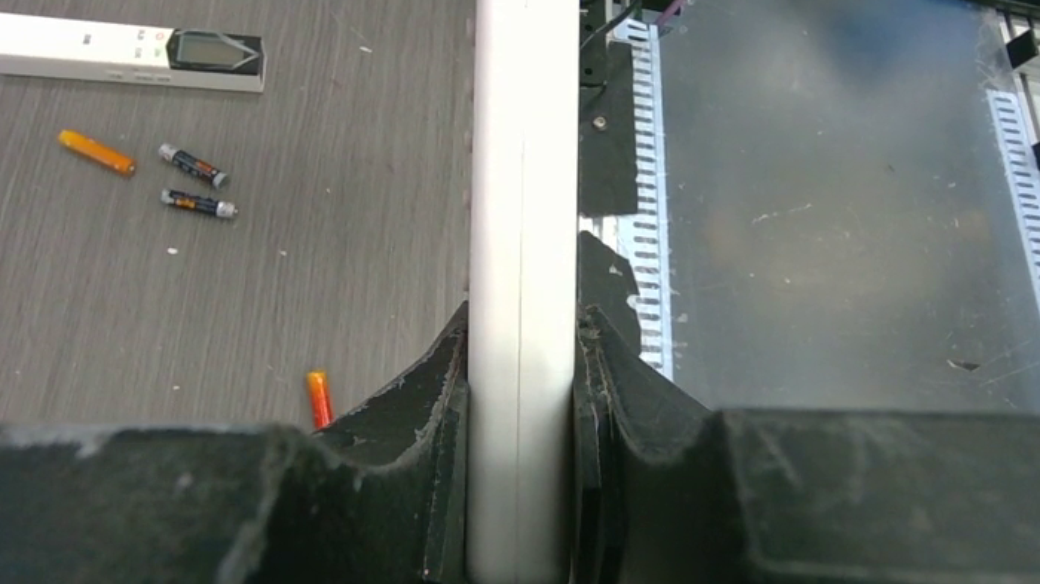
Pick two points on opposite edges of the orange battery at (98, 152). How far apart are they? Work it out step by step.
Actual span: about 4.7 cm
Edge pixels: (59, 134), (134, 170)
Apparent span = sqrt((134 - 59)^2 + (170 - 134)^2) = 83 px
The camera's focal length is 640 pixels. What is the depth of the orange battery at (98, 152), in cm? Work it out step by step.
Depth = focal length * actual span / apparent span = 640 * 4.7 / 83 = 36.2 cm
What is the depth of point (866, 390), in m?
0.47
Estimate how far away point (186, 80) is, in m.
0.41
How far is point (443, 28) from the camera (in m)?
0.48
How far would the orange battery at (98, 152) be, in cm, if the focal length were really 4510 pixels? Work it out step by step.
Depth = focal length * actual span / apparent span = 4510 * 4.7 / 83 = 255.4 cm
